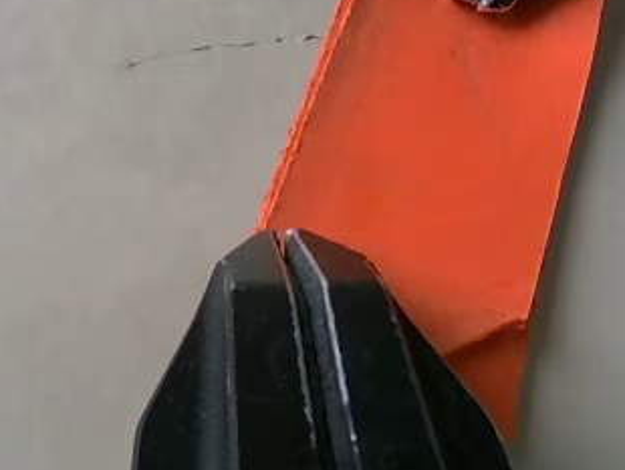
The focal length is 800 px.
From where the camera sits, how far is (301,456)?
0.200 ft

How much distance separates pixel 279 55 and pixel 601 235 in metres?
0.052

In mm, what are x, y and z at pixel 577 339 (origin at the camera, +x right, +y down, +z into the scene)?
(33, 13, 104)

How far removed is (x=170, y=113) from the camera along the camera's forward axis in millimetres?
114

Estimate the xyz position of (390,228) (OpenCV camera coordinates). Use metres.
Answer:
(0.010, -0.001, 0.108)

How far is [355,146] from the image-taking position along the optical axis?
113mm

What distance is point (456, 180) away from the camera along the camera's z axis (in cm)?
11.1

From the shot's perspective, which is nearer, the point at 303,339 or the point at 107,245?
the point at 303,339

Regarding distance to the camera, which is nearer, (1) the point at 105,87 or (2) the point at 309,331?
(2) the point at 309,331

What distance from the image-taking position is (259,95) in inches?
4.58

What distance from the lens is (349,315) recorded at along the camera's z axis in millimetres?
74

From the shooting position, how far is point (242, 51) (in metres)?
0.119

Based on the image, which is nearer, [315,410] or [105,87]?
[315,410]

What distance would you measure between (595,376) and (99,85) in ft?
0.256

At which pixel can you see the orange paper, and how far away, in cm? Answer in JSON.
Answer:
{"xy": [444, 162], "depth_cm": 11.2}

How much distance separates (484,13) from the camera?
0.122 meters

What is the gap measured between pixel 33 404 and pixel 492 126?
0.072 meters
